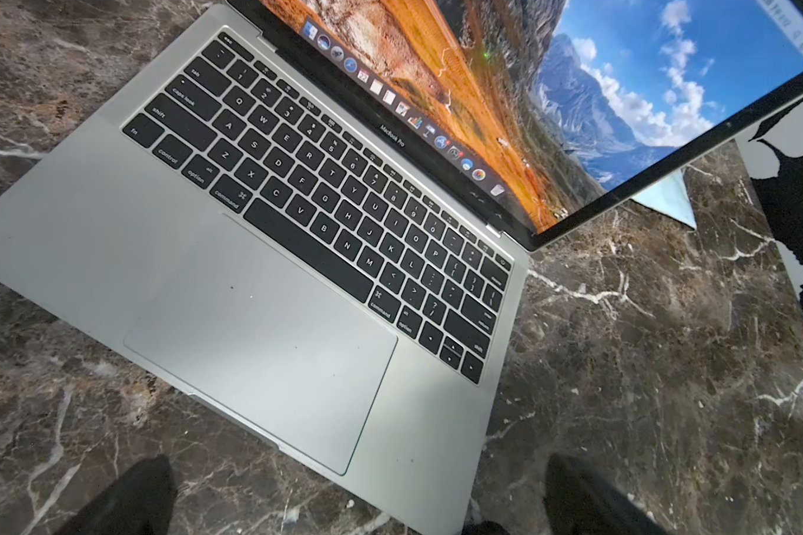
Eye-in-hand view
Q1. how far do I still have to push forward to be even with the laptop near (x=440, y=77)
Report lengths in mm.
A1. The remaining forward travel before the fingers are even with the laptop near (x=440, y=77) is 222 mm.

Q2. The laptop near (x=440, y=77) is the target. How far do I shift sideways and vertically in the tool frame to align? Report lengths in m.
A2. The in-plane displacement from the gripper axis to the laptop near (x=440, y=77) amounts to 0.055 m right and 0.065 m up.

